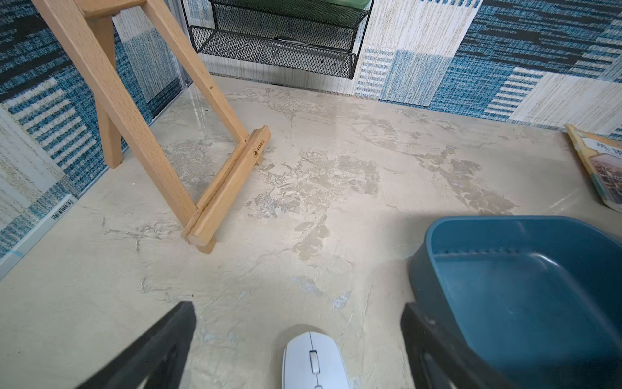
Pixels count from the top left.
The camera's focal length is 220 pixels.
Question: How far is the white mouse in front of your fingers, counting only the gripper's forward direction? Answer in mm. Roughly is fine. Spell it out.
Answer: Thirty-seven millimetres.

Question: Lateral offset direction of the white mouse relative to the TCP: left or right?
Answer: Right.

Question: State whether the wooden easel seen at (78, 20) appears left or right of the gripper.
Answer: Left.

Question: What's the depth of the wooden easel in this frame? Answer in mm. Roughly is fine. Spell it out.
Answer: One hundred fifty-four millimetres.

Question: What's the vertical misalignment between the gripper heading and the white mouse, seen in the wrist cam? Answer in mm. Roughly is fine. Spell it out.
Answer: Down: one hundred nineteen millimetres.

